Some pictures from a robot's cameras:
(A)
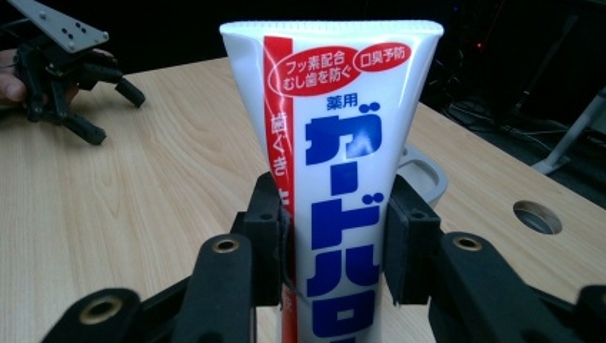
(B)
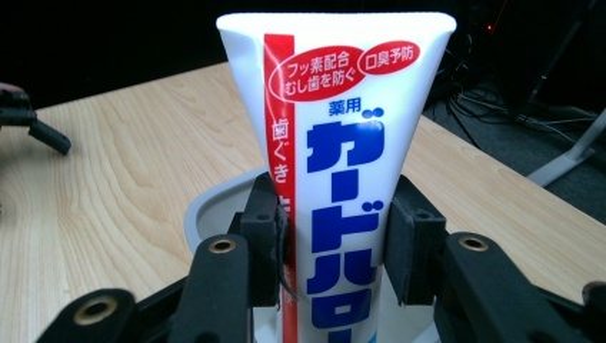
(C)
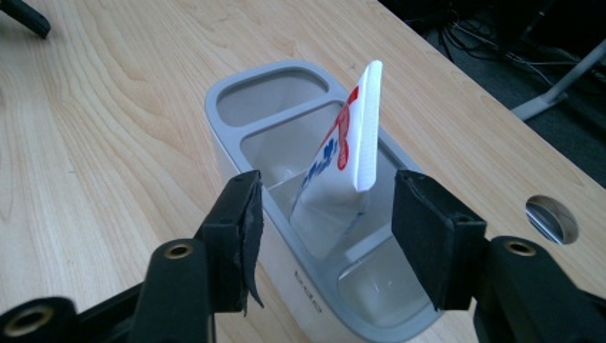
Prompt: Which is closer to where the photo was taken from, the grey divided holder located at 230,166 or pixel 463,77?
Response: grey divided holder located at 230,166

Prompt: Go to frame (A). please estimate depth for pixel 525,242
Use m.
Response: 0.321

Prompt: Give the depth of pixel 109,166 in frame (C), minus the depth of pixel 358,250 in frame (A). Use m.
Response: 0.173

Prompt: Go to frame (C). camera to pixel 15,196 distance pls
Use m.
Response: 0.234

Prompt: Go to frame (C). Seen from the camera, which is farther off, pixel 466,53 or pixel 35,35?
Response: pixel 466,53

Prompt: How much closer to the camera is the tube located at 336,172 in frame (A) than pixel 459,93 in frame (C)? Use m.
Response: 0.290

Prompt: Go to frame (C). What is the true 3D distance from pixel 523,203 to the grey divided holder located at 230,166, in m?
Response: 0.287

